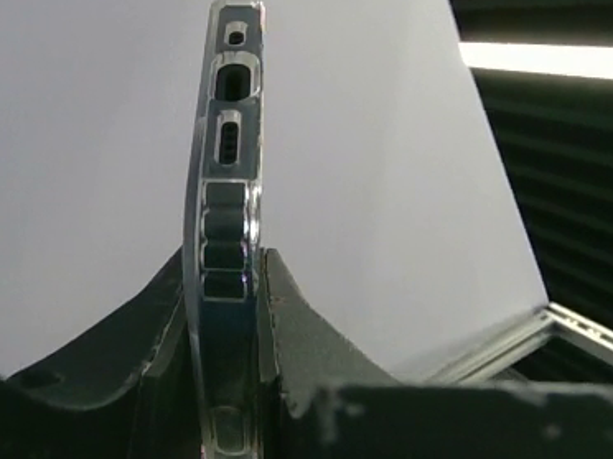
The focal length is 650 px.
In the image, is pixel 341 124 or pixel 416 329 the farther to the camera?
pixel 416 329

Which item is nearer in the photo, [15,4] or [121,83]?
[15,4]

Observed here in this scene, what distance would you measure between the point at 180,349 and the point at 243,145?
36mm

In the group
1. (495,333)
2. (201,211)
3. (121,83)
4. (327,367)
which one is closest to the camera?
(327,367)

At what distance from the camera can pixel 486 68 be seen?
2682mm

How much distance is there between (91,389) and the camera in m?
0.07

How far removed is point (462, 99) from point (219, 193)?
0.85 m

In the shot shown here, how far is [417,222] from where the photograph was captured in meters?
0.92

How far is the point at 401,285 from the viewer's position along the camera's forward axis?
929 mm

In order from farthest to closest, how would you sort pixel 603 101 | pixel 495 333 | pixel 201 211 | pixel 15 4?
pixel 603 101, pixel 495 333, pixel 15 4, pixel 201 211

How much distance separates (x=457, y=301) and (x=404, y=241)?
135 millimetres

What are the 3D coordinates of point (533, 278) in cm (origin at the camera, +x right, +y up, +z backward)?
(34.0, -7.3, -101.3)

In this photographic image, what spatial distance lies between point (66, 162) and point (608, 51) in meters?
1.98

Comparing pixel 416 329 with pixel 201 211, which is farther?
pixel 416 329

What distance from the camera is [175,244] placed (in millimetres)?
779

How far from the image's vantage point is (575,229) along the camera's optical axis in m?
2.92

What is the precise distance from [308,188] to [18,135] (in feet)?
1.17

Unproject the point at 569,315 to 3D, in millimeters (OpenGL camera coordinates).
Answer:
(384, -124, -993)

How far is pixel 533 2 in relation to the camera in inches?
92.74

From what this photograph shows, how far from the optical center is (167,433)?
8.6 cm

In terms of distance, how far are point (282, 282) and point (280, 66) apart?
693 millimetres

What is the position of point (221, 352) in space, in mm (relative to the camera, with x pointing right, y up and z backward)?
(-14, -20, -107)

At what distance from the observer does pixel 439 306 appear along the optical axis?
37.84 inches
